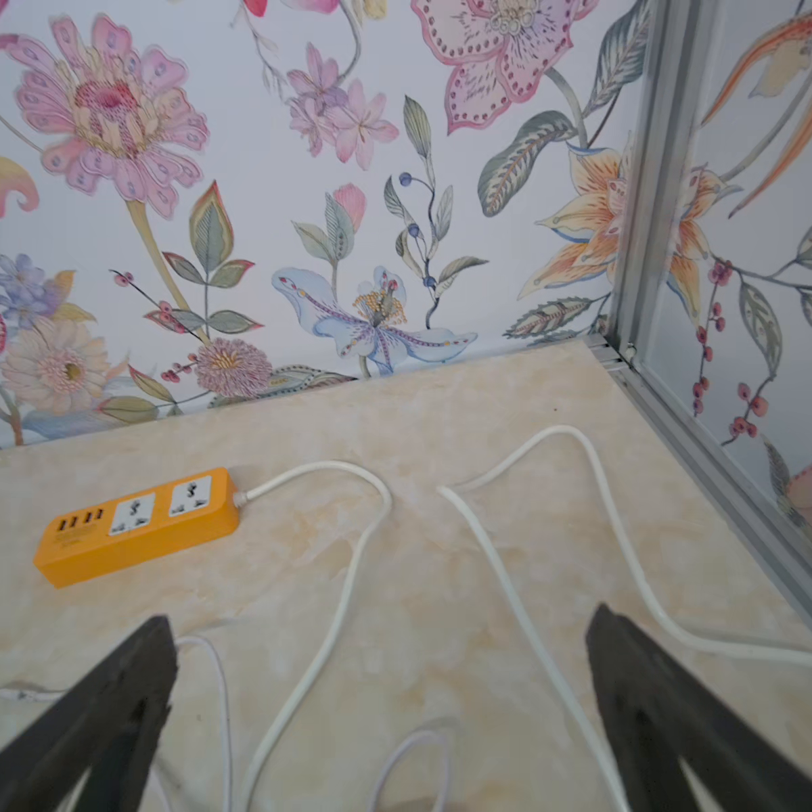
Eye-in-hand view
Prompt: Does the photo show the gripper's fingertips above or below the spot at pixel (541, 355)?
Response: below

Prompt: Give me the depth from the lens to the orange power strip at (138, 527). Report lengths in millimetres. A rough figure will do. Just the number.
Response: 376

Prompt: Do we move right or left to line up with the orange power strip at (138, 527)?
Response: left

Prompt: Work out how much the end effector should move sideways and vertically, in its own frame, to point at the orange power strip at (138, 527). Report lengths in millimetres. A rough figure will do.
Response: 207 to the left, 175 down

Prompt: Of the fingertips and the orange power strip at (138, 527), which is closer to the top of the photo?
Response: the orange power strip at (138, 527)

